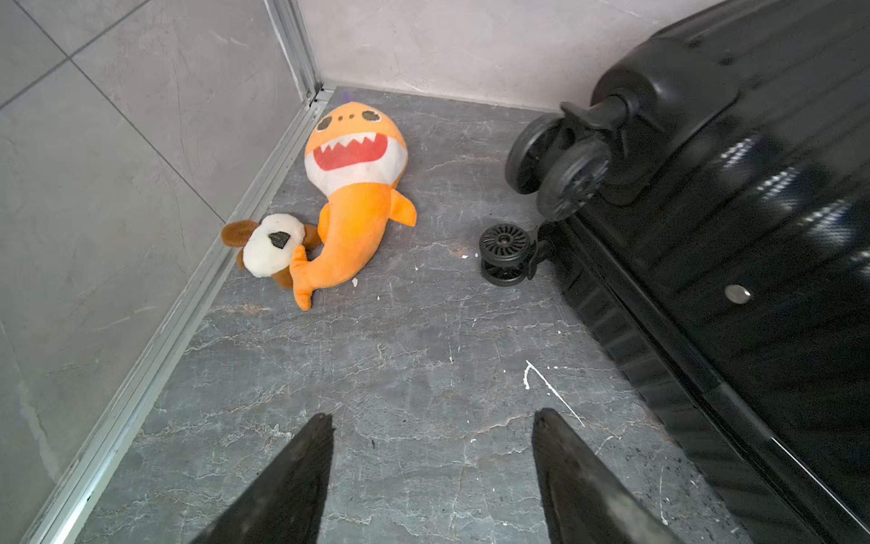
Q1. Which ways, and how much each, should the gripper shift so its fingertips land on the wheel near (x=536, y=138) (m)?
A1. 0.061 m to the right; 0.068 m up; 0.132 m forward

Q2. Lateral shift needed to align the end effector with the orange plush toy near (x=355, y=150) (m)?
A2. 0.083 m to the left

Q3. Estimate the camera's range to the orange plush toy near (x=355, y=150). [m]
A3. ~0.322 m

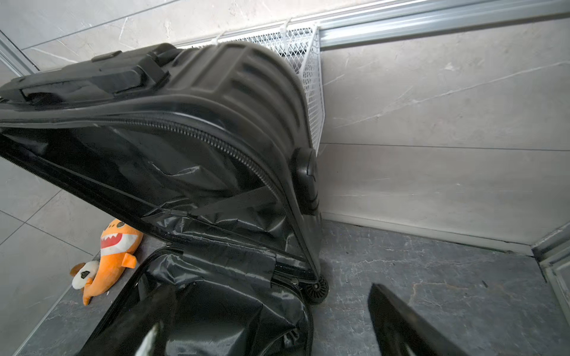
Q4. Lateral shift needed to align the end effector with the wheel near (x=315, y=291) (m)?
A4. 0.078 m to the right

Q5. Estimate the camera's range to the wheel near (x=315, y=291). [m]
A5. ~0.409 m

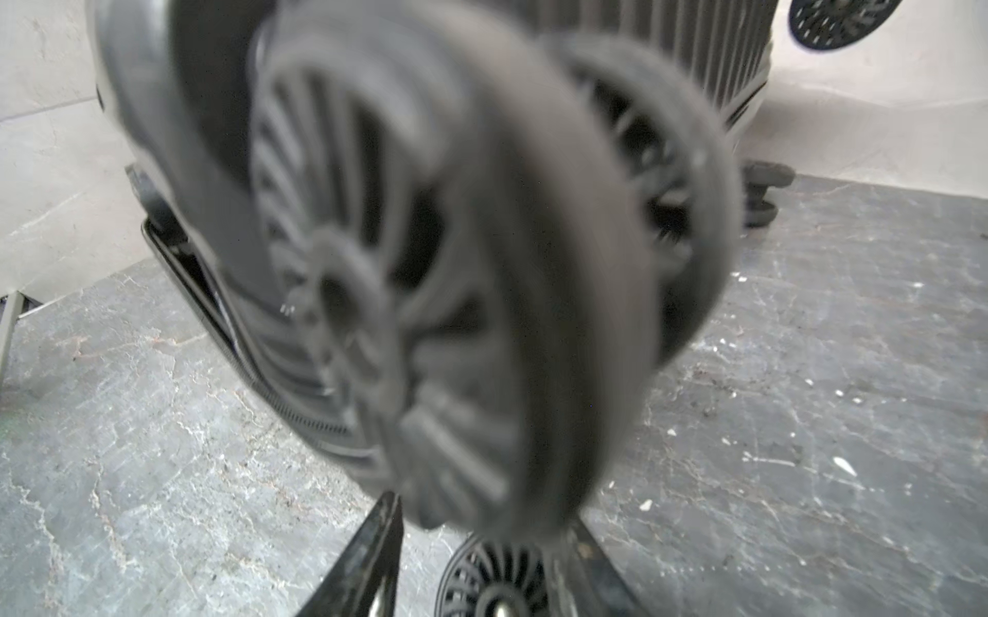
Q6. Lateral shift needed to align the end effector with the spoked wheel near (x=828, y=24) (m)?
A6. 0.284 m to the right

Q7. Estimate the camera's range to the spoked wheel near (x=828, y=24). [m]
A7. ~0.284 m

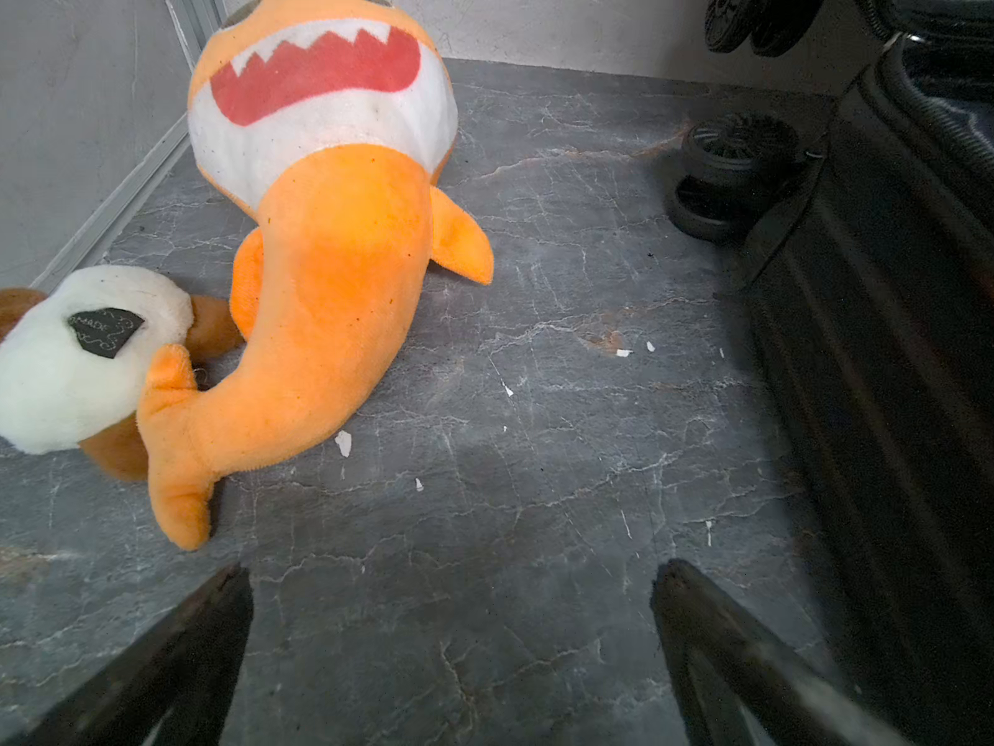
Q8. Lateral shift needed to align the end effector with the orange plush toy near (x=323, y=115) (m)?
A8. 0.045 m to the left

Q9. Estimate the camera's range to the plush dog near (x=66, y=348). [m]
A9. ~0.142 m

